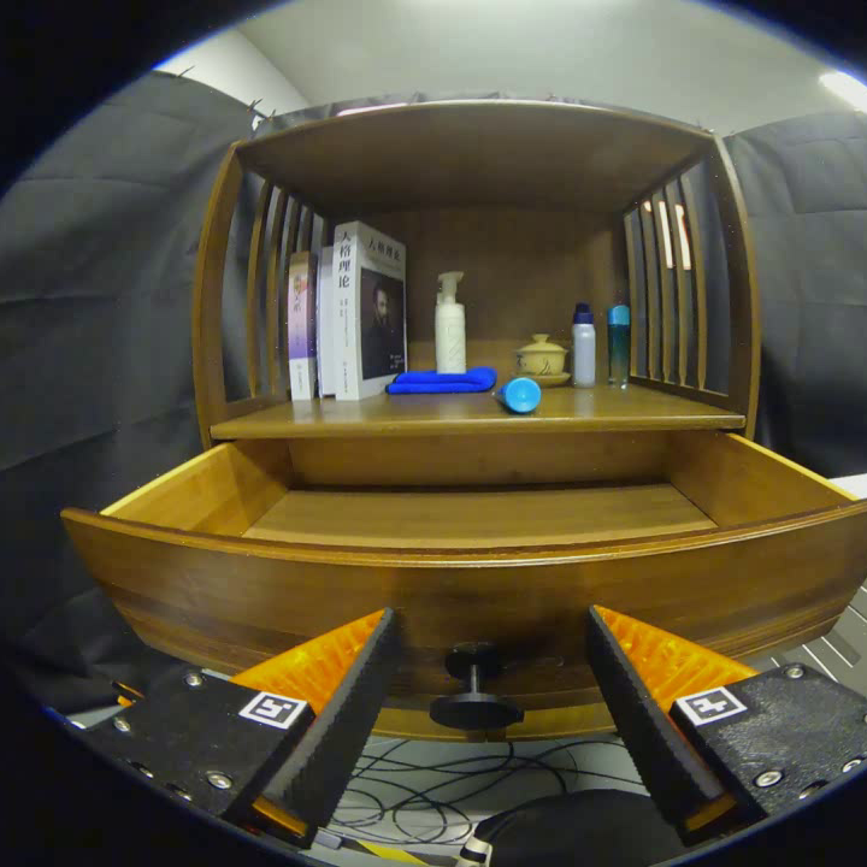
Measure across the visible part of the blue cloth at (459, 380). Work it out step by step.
Actual size ≈ 13.8 cm
Edges: (392, 382), (496, 379)
Apparent size = √((496 − 392)² + (382 − 379)²) = 104 px
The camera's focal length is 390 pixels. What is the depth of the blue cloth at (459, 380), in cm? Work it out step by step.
Depth = focal length × actual size / apparent size = 390 × 13.8 / 104 = 51.8 cm
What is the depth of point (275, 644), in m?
0.14
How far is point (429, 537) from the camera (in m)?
0.36
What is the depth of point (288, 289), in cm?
44.4
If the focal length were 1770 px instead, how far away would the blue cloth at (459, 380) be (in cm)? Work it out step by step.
Depth = focal length × actual size / apparent size = 1770 × 13.8 / 104 = 234.9 cm
